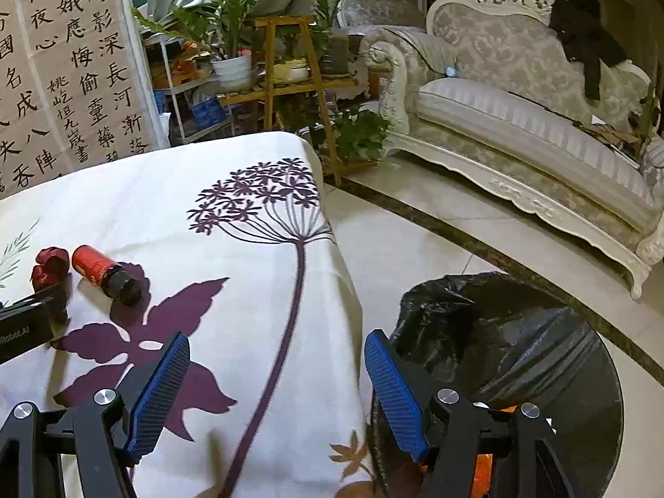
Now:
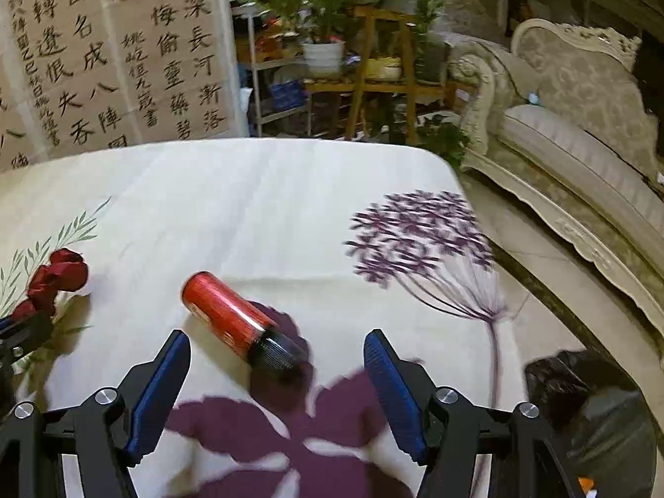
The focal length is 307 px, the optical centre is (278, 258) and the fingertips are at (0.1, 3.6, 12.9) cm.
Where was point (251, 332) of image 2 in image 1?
[103, 272]
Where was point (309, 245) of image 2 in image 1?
[163, 218]
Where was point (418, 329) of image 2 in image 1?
[228, 257]
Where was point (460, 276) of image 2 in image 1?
[277, 216]
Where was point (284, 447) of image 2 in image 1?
[126, 348]
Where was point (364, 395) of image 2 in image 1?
[181, 307]
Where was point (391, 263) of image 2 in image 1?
[219, 217]
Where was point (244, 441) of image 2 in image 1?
[103, 348]
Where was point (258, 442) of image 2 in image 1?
[111, 348]
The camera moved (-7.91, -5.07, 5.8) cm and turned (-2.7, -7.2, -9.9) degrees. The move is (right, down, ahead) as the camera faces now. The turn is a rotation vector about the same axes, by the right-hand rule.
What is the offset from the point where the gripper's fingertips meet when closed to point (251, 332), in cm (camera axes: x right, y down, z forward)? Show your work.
Match in image 1: (103, 272)
Lens distortion: noticeable, but triangulation still works here
With the camera's turn undone = (103, 272) rotated by (2.7, 7.2, 9.9) degrees = (152, 232)
Shift in y = 232 − 332 = -100 px
Pixels from centre = 232 − 258 = -26 px
Depth = (focal length × move down − pixels from centre × move ahead) / shift = (307 × (-5.07) − (-26) × 5.8) / (-100) = (-1556.49 − (-150.8)) / (-100) = -1405.69 / (-100) = 14.1 cm
Right of the camera = (x − centre x) × depth / focal length = (251 − 278) × 14.1 / 307 = -1.2 cm
Down from the camera = (y − centre y) × depth / focal length = (332 − 258) × 14.1 / 307 = 3.4 cm
From the fingertips = (right, down, depth) − fingertips = (-1.2, 3.4, 14.1) − (0.1, 3.6, 12.9) = (-1.3, -0.2, 1.2) cm
Between the fingers? maybe
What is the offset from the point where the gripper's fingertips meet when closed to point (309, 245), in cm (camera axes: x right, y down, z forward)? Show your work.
Match in image 1: (163, 218)
Lens distortion: too large to triangulate
Depth by eye ≈ 19.6 cm
Right of the camera = (x − centre x) × depth / focal length = (309 − 278) × 19.6 / 307 = 2.0 cm
Down from the camera = (y − centre y) × depth / focal length = (245 − 258) × 19.6 / 307 = -0.8 cm
From the fingertips = (right, down, depth) − fingertips = (2.0, -0.8, 19.6) − (0.1, 3.6, 12.9) = (1.9, -4.4, 6.7) cm
Between the fingers? no
